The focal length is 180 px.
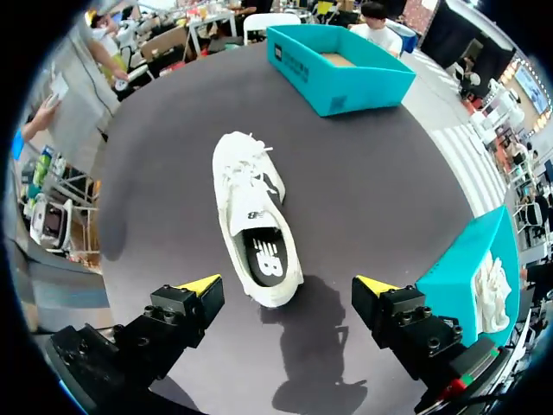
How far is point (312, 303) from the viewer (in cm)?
26.3

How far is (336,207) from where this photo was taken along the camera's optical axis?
1.029 feet

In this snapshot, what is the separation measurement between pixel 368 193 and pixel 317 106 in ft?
0.751

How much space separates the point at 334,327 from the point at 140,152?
0.586 m

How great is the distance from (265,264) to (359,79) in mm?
397

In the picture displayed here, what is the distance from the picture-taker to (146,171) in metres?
0.323

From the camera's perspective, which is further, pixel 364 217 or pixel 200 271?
pixel 364 217

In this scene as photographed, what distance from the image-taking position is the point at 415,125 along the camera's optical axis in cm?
40.3

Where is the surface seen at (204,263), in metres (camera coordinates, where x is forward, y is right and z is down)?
(0.275, -0.142, 0.085)

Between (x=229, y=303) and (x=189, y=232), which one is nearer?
(x=229, y=303)

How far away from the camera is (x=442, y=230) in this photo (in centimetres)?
30.8

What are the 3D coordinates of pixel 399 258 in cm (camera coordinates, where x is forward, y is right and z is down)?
(28.9, 20.8, 8.5)

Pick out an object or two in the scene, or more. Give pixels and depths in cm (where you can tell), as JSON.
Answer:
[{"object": "tongue", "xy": [248, 208], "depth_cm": 20.5}, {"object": "shoe", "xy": [255, 225]}, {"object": "loose laces", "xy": [243, 165]}, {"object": "insole", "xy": [266, 256], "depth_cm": 25.1}, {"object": "counter", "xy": [363, 173], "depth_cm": 33.8}]

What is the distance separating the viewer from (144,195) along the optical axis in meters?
0.306

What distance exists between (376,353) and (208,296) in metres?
0.328

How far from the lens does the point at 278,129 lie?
36.2 centimetres

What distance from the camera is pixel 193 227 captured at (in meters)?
0.292
